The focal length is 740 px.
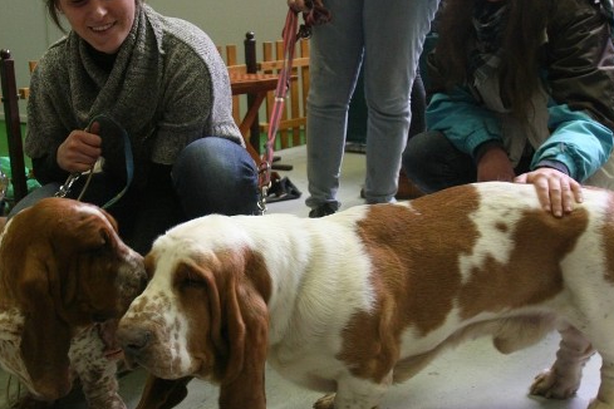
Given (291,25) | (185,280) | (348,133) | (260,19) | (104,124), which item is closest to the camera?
(185,280)

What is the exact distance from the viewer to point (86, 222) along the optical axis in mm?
1422

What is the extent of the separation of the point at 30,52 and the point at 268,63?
3.32 metres

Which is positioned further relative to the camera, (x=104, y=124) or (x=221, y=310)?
(x=104, y=124)

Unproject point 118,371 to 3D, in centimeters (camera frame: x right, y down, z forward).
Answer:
(-49, 43, 190)

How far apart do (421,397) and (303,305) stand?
627 mm

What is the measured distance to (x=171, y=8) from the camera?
6067 mm

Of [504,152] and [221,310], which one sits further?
[504,152]

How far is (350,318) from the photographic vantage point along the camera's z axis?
4.54 feet

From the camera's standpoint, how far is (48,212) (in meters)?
1.42

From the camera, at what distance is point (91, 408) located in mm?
1709

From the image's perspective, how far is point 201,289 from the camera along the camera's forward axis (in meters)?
1.24

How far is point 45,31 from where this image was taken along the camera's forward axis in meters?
6.79

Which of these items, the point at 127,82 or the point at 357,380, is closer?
the point at 357,380

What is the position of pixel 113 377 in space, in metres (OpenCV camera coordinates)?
(-0.45, 0.40, 1.70)

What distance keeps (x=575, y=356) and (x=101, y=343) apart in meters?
1.08

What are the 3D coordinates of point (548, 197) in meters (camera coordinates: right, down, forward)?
(0.48, -0.02, 1.54)

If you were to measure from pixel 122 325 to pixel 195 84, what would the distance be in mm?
967

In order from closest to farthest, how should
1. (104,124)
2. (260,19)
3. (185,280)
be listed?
(185,280)
(104,124)
(260,19)

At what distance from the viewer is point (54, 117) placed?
2124 millimetres

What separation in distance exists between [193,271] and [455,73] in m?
1.24

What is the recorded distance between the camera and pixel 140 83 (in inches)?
78.8

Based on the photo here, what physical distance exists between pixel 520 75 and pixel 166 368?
50.1 inches
